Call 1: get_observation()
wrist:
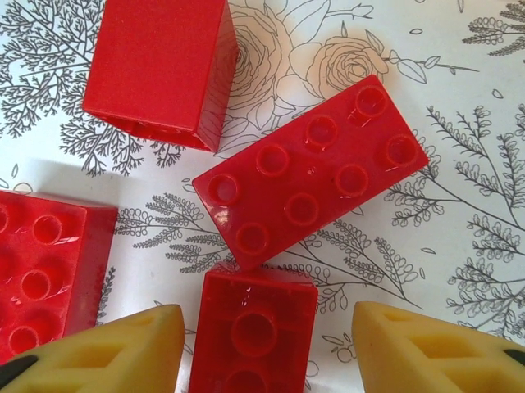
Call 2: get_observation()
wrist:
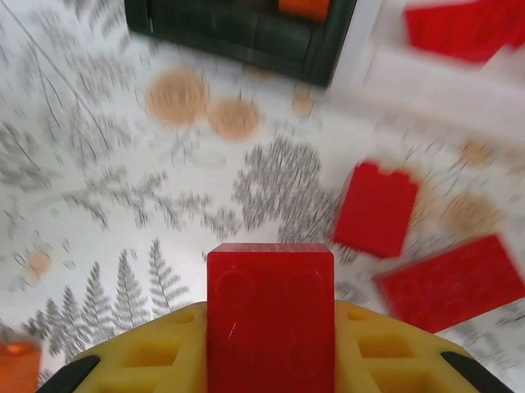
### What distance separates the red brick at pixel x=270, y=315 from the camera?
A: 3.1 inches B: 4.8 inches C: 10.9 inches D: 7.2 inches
A

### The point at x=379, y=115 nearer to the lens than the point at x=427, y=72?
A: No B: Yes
A

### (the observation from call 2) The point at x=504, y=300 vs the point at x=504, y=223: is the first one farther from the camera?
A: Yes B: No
B

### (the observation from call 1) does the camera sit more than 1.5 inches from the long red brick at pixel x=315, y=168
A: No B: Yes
B

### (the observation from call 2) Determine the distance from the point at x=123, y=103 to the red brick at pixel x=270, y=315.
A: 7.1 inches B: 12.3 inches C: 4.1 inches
A

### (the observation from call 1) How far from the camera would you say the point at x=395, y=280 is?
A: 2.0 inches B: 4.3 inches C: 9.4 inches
B

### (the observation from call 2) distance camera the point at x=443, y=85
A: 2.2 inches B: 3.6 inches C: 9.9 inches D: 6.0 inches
D

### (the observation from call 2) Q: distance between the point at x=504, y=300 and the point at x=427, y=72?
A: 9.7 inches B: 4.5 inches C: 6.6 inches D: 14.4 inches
B

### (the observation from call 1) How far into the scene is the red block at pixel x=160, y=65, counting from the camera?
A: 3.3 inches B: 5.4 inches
A

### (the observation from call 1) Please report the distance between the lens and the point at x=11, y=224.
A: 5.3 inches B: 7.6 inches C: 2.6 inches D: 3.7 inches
D

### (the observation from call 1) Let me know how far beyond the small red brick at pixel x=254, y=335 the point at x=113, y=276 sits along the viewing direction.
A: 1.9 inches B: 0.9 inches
B

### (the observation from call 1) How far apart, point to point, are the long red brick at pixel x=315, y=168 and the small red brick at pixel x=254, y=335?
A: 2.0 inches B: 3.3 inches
A

